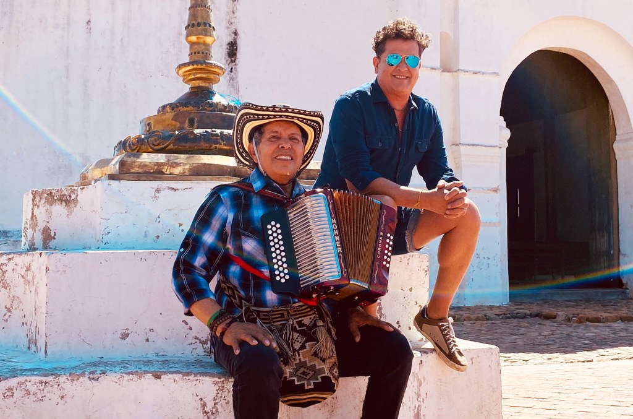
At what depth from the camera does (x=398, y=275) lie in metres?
3.38

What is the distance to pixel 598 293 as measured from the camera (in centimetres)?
1159

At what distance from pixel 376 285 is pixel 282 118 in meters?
0.77

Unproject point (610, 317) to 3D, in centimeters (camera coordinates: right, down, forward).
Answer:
(357, 132, 826)

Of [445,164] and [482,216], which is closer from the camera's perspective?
[445,164]

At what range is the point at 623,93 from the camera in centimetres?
1137

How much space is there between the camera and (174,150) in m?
3.96

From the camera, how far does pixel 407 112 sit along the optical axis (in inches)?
131

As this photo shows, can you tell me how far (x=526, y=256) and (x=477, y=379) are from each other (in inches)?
456

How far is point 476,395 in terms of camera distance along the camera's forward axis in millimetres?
3256

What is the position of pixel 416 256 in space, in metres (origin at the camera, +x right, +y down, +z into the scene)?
(0.51, 0.24, 3.43)

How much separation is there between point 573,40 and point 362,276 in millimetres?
9752

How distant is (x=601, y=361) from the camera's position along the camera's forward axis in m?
5.39

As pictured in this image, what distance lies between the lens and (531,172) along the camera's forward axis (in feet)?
55.0

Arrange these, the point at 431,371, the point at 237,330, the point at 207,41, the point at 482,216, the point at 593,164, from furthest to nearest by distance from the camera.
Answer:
1. the point at 593,164
2. the point at 482,216
3. the point at 207,41
4. the point at 431,371
5. the point at 237,330

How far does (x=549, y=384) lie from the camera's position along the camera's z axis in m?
4.44

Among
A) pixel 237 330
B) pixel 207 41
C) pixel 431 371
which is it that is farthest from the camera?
pixel 207 41

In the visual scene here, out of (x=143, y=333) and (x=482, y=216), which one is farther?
(x=482, y=216)

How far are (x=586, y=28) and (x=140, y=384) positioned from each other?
34.3 feet

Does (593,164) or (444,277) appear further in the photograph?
(593,164)

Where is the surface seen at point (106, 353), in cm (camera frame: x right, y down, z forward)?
(-96, 65, 309)

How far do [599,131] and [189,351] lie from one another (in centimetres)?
1123

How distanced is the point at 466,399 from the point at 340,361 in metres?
0.89
